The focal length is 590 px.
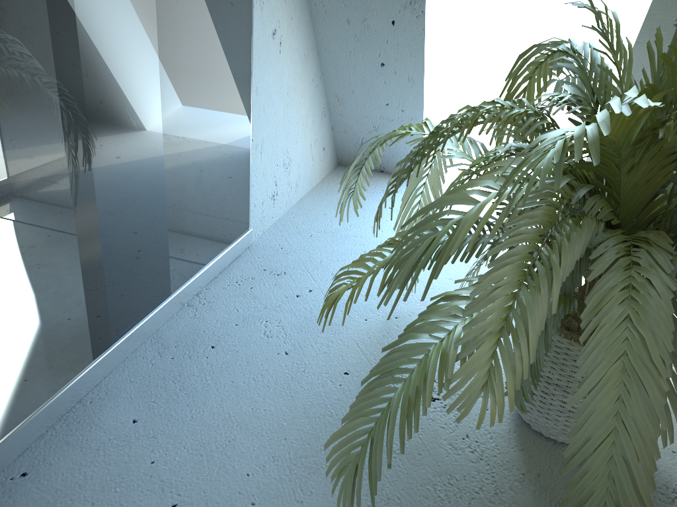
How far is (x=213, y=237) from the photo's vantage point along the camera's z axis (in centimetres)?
174

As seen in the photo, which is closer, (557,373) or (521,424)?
(557,373)

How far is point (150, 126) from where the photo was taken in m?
1.32

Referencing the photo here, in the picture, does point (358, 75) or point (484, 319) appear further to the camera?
point (358, 75)

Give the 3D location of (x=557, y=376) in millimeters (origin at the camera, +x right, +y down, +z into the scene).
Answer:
(440, 248, 1177)

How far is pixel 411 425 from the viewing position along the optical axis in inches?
33.0

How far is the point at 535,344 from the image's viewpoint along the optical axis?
0.84m

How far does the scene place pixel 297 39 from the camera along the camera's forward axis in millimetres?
2051

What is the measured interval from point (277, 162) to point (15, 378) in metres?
1.23

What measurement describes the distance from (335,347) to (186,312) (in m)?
0.43

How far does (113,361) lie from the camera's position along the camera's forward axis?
1361mm

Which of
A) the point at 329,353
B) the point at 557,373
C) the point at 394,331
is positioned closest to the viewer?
the point at 557,373

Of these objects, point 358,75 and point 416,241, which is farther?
point 358,75

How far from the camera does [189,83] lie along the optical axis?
1438mm

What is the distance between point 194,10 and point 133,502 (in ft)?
3.55

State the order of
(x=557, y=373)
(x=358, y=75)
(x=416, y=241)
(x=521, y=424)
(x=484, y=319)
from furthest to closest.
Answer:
(x=358, y=75) → (x=521, y=424) → (x=557, y=373) → (x=416, y=241) → (x=484, y=319)

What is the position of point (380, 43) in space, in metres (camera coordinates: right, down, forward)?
(0.15, -0.77, 2.14)

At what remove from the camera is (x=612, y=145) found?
94cm

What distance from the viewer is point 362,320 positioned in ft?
5.41

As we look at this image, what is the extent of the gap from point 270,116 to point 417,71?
62cm

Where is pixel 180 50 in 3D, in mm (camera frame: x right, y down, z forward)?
(-370, -475, 1370)

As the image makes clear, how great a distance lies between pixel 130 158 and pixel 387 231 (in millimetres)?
1143

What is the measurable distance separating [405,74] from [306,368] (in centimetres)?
129
